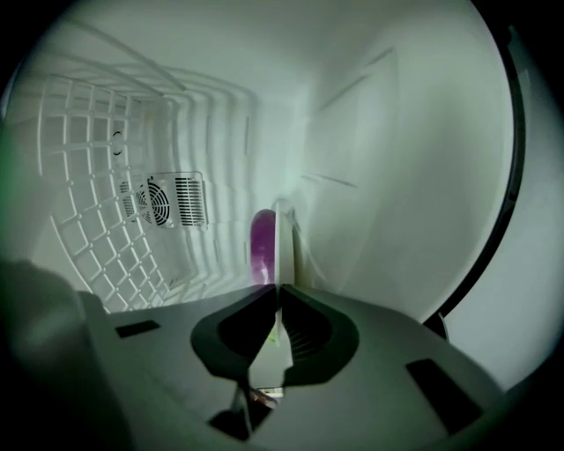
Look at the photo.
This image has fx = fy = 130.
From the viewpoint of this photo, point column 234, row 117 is 15.7 cm away.
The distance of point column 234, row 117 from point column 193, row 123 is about 6.5 cm.
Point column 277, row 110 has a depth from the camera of 15.6 cm.
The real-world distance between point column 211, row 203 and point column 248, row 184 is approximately 7.2 cm.
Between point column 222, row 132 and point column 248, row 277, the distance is 28.0 cm.
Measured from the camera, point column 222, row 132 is 16.4 cm away.
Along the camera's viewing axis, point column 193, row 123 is 15.0 cm out.
